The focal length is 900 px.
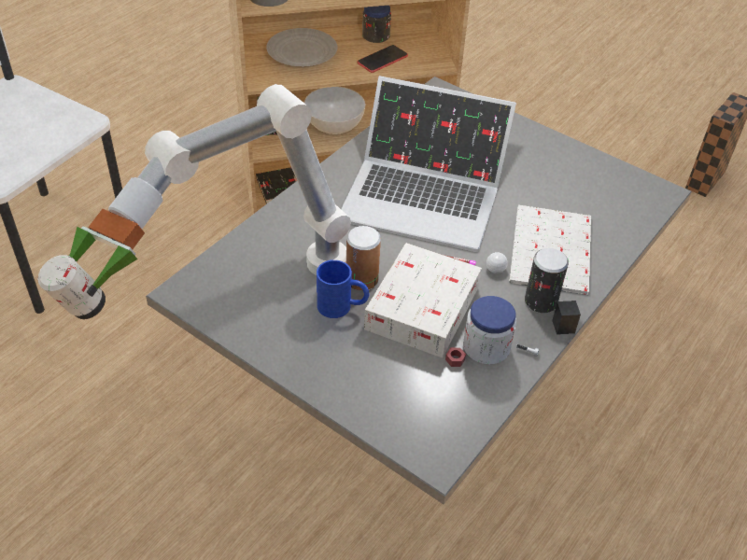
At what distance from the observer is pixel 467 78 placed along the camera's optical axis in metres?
3.613

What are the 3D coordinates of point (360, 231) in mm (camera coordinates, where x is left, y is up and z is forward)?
(24, 95, 1743)

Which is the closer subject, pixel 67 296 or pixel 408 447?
pixel 67 296

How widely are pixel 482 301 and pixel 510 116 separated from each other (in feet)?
1.709

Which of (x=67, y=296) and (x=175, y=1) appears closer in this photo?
(x=67, y=296)

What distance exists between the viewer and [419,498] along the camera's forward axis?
229.8 cm

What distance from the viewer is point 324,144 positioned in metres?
2.866

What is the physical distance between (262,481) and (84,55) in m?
2.127

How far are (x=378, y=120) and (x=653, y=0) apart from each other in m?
2.579

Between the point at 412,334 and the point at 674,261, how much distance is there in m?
1.550

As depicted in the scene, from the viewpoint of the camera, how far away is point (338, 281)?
176.2 centimetres

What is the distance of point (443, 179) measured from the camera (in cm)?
202.8

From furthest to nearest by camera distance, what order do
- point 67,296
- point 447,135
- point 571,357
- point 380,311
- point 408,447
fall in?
1. point 571,357
2. point 447,135
3. point 380,311
4. point 408,447
5. point 67,296

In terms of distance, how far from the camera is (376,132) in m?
2.046

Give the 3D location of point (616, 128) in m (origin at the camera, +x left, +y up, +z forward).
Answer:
(-0.921, 0.574, 3.418)

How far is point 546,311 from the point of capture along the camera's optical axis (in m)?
1.767

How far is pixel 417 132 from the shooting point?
2026 mm
